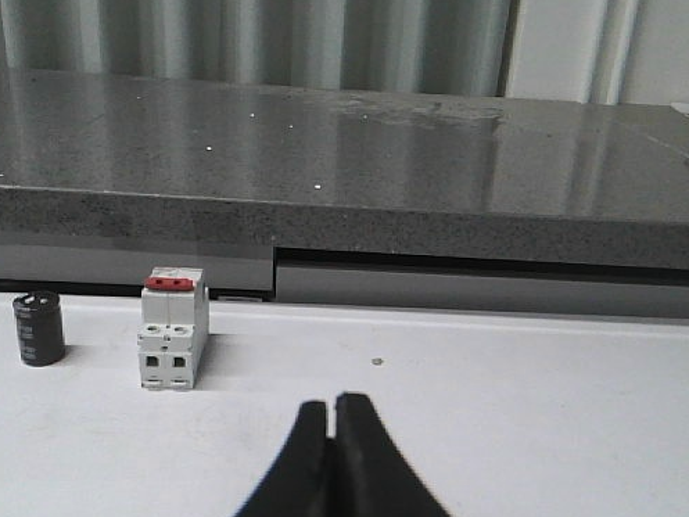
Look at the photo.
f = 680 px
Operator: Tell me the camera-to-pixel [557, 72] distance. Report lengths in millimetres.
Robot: 1113 mm.
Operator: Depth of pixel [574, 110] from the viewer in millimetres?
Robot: 1043 mm.
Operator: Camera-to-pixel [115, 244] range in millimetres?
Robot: 564 mm.
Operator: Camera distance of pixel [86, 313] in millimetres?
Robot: 556 mm.
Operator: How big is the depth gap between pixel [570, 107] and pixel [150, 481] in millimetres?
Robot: 684 mm.
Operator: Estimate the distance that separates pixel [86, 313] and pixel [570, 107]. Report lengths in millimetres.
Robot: 807 mm.
